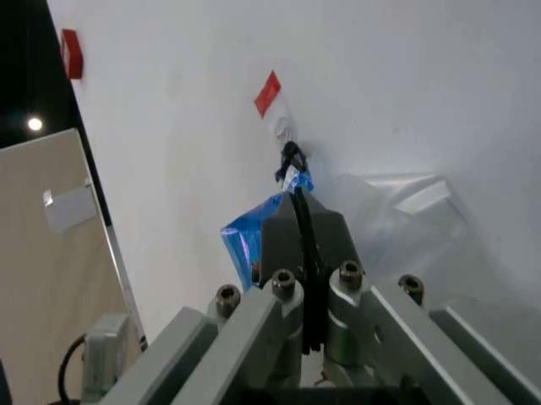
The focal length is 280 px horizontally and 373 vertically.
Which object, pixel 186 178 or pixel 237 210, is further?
pixel 186 178

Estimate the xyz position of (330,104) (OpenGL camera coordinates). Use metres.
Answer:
(0.076, 0.091, -0.335)

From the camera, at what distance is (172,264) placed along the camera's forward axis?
685mm

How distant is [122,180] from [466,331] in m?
0.91

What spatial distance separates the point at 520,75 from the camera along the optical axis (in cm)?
21.9

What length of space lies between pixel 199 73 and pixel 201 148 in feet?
0.34

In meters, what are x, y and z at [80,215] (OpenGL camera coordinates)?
(-1.345, -0.065, -1.954)

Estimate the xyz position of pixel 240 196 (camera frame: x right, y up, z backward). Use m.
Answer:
(-0.047, 0.010, -0.472)

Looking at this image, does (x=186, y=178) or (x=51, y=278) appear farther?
(x=51, y=278)

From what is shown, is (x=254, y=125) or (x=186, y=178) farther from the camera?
(x=186, y=178)

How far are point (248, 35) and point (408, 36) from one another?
8.95 inches

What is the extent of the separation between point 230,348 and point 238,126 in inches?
15.97

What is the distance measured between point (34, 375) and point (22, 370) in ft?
0.21

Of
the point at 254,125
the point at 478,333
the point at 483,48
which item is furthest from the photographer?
the point at 254,125

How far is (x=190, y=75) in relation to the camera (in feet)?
1.70

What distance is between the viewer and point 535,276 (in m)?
0.23

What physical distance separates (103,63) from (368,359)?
0.95 m

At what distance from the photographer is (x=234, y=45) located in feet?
1.41

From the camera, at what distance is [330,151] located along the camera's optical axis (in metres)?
0.34

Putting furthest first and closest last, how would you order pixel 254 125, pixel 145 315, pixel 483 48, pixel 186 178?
pixel 145 315, pixel 186 178, pixel 254 125, pixel 483 48

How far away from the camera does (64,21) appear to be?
3.303 feet

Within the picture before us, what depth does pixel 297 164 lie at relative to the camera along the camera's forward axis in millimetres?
355

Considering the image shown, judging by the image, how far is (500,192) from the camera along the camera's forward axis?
0.775 feet
